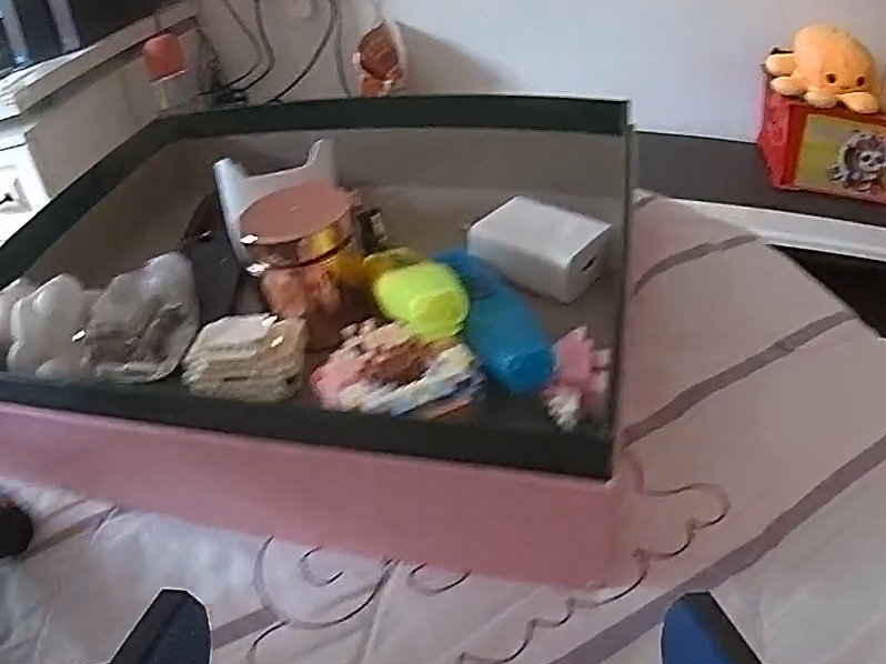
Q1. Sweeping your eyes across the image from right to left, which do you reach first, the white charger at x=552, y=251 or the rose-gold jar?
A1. the white charger

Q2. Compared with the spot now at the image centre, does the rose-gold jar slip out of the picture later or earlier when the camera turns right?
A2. earlier

